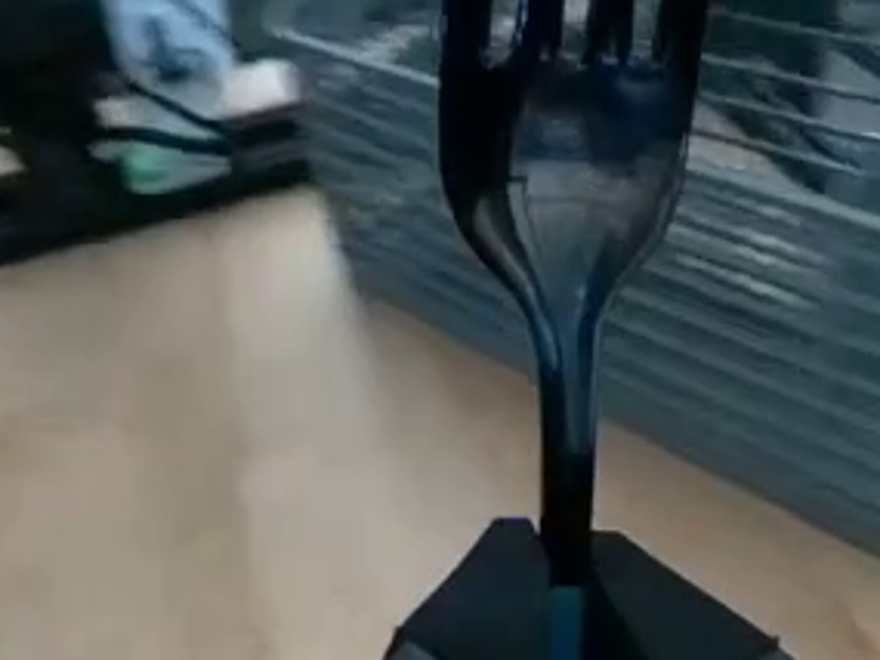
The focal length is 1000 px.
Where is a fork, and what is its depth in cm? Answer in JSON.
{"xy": [560, 127], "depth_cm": 11.0}
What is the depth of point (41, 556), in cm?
38.9
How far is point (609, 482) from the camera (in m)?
0.378
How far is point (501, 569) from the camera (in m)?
0.091
